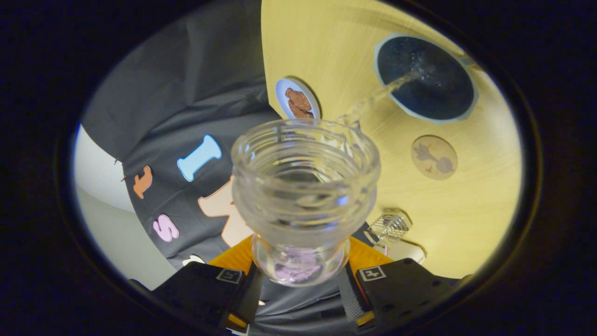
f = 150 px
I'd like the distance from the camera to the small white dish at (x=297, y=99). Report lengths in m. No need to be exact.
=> Approximately 0.36 metres.
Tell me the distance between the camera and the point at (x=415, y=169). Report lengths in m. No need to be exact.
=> Approximately 0.22 metres.
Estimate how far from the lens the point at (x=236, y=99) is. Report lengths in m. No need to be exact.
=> That's 0.72 metres.
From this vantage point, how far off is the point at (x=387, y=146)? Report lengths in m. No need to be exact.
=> It's roughly 0.25 metres from the lens.
